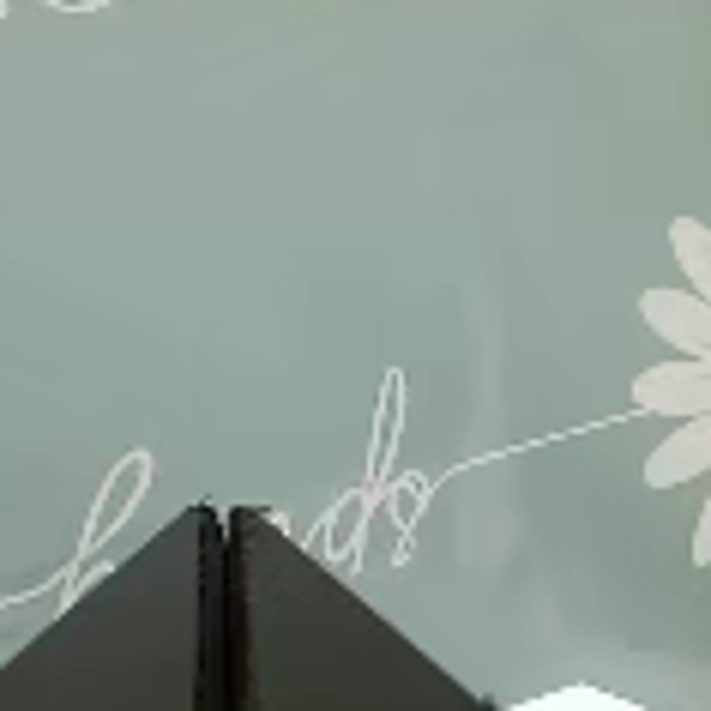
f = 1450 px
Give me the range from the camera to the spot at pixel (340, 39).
12.1 in.

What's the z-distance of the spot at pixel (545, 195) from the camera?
13.5 in.

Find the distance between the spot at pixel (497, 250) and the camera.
13.2 in.

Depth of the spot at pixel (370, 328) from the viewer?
12.5 in.

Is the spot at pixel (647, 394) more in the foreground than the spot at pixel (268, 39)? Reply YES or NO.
NO.

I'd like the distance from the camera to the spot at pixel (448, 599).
13.2 in.

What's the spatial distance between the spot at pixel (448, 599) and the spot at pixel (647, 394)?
3.0 in.

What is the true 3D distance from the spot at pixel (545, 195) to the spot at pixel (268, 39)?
3.2 in.

